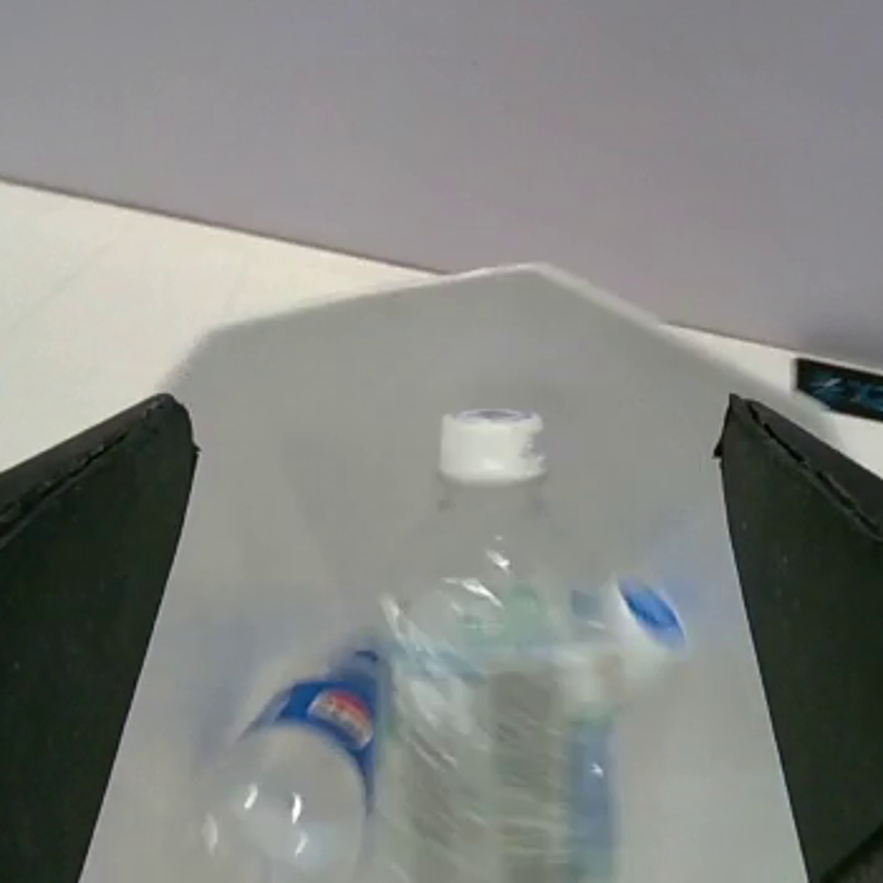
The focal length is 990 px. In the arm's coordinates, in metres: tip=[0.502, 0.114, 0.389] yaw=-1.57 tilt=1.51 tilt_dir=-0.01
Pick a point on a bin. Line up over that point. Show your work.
Bin: at (314, 404)
Where the gripper would land: (389, 819)
Offset right in the image ≈ -0.033 m
Offset up in the image ≈ 0.067 m
Image right, in the arm's axes = (cos(yaw), sin(yaw)) = (cos(-1.57), sin(-1.57)) = (0.001, -1.000)
Image up, in the arm's axes = (-sin(yaw), cos(yaw)) = (1.000, 0.001)
Move = offset right · image right + offset up · image up = -0.033 · (0.001, -1.000) + 0.067 · (1.000, 0.001) = (0.067, 0.033) m
New position = tip + move = (0.502, 0.114) + (0.067, 0.033) = (0.569, 0.147) m
Distance to move = √(0.067² + 0.033²) = 0.075 m
Already lined up (within 0.02 m)? 0.075 ≥ 0.02, so no
